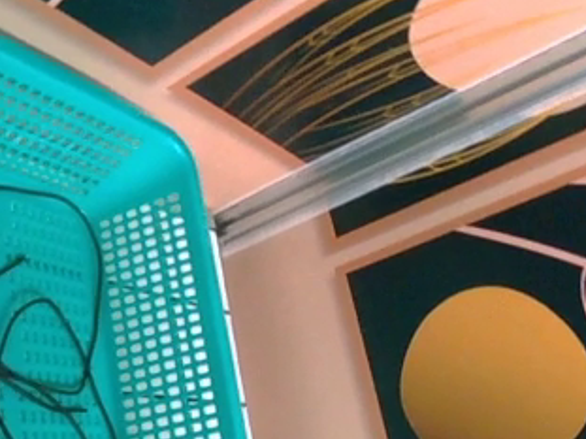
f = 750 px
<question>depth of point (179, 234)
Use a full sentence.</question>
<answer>Point (179, 234) lies at roughly 60.8 cm from the camera.</answer>
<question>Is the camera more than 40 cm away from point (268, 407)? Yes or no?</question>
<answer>Yes</answer>
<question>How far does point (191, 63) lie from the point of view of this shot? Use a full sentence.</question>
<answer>From where the picture was taken, point (191, 63) is about 63.0 cm away.</answer>
